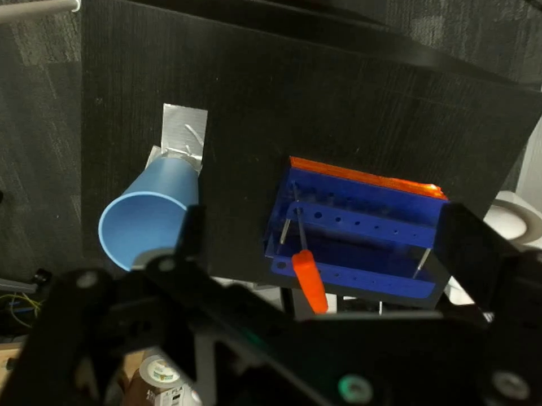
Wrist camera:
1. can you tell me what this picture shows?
a view from above, past dark gripper parts, of a light blue cup and a blue rack holding an orange-handled tool on a black surface.
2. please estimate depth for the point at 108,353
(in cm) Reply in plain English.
Looks like 10.6 cm.
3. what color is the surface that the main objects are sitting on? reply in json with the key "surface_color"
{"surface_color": "black"}
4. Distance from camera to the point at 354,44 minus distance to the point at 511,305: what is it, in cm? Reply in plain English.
About 40.5 cm further away.
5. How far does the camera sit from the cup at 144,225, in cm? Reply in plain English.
Looks like 43.4 cm.
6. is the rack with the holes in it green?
no, the rack is blue
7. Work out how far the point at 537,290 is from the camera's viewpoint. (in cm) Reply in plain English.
I'd estimate 9.7 cm.
